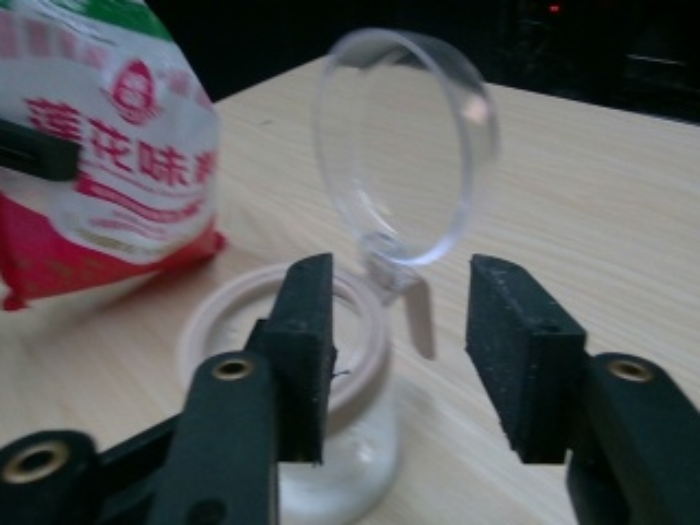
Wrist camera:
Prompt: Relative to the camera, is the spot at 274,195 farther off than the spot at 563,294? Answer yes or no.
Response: Yes.

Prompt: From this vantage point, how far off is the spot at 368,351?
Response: 17.0 centimeters.

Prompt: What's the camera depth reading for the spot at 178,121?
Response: 26.4 centimeters.

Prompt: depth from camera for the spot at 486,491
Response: 21.5 centimeters.

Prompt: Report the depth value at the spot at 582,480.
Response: 7.1 centimeters.

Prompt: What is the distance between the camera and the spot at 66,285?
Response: 29.9 centimeters.

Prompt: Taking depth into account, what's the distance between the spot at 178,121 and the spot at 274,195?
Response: 16.7 centimeters.

